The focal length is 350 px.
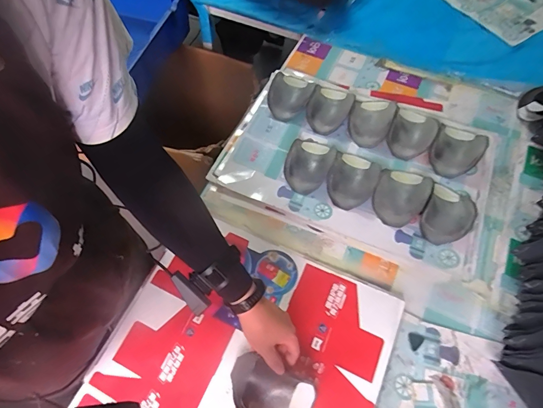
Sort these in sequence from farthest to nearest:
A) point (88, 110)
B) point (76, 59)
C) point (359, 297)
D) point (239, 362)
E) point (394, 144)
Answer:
point (394, 144) → point (359, 297) → point (239, 362) → point (88, 110) → point (76, 59)

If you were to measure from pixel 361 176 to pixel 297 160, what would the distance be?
0.487 feet

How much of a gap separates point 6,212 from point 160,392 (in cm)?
47.5

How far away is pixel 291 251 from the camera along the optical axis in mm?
737

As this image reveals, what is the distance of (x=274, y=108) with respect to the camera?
89.8 centimetres

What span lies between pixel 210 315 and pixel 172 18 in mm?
1017

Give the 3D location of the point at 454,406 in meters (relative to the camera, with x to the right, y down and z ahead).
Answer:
(0.309, 0.346, 0.638)

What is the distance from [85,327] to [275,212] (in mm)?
445

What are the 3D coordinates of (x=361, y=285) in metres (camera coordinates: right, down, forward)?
(0.173, 0.159, 0.707)

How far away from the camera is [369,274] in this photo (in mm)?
736

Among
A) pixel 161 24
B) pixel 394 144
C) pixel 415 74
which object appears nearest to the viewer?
pixel 394 144

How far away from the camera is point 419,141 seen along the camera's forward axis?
0.87m

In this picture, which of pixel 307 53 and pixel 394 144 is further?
pixel 307 53

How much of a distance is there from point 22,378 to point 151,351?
0.23 meters

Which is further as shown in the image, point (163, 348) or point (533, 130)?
point (533, 130)

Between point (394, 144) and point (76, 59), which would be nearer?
point (76, 59)

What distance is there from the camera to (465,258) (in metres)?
0.77

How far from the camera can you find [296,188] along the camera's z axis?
0.81m

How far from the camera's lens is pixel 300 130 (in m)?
0.89

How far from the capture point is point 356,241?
764 millimetres

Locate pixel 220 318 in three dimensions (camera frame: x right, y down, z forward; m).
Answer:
(-0.098, 0.218, 0.661)

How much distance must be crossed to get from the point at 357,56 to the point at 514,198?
0.55 m

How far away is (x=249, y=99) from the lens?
4.208 feet
